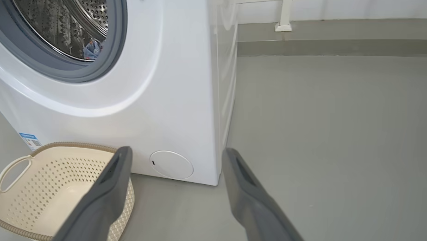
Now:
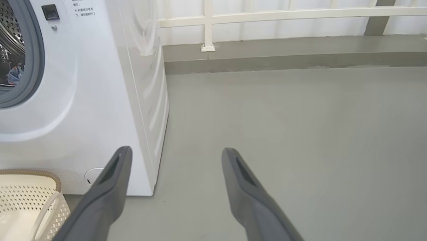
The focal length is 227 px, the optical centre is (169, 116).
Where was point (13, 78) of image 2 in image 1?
[89, 53]
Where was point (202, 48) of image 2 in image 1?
[276, 28]
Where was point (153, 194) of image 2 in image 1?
[217, 184]
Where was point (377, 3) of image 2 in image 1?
out of view
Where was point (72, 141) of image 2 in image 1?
[143, 121]
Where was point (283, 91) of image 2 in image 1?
[376, 82]
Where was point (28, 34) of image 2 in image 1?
[114, 3]
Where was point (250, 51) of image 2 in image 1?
[335, 33]
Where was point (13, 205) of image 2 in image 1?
[81, 176]
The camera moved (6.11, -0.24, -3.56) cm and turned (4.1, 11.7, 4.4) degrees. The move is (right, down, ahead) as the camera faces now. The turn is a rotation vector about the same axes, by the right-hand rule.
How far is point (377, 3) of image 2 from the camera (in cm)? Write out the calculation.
Match in image 1: out of view, so can't triangulate
Depth by eye: about 94.1 cm
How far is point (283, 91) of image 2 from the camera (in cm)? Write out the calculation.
Match in image 1: (376, 82)
Lens distortion: too large to triangulate
Depth by eye: about 88.1 cm
